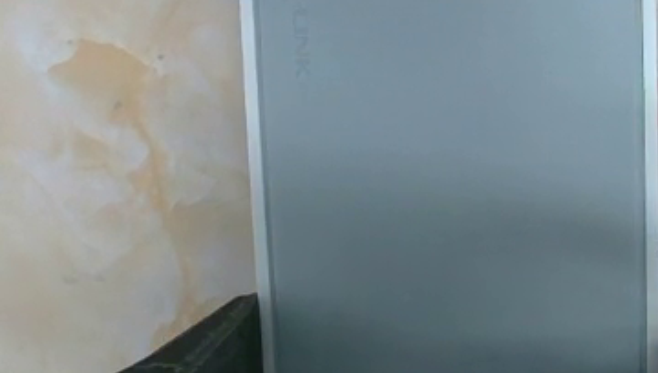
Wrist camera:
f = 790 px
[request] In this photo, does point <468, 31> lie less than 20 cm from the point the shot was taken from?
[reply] Yes
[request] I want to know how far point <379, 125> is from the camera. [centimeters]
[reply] 12.8 cm
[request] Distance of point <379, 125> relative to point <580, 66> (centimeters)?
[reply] 3.3 cm
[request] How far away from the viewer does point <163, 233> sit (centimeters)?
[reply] 17.1 cm
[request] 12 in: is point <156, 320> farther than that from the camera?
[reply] No
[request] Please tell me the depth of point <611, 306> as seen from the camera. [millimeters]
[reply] 123 mm
